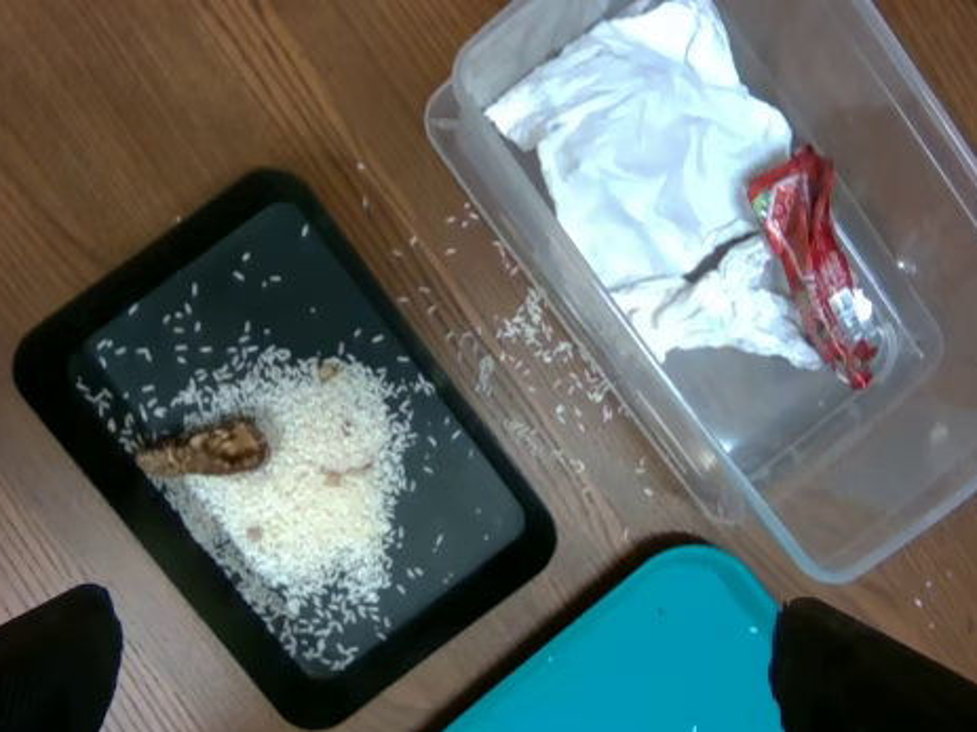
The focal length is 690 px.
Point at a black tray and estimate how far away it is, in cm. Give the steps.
Position in the image: (195, 275)
Opposite edges: (137, 256), (437, 648)
Apparent span = √((437 - 137)² + (648 - 256)²) = 494 px
Actual span ≈ 28.9 cm
Depth = focal length · actual span / apparent span = 690 · 28.9 / 494 = 40.4 cm
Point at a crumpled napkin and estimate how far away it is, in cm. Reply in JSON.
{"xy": [648, 157], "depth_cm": 37.8}
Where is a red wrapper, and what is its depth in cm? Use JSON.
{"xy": [809, 252], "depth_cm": 38.2}
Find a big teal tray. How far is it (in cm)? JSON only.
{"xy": [659, 655], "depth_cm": 42.7}
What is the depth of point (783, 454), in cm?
43.1
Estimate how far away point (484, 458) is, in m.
0.41
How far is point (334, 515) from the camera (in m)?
0.41
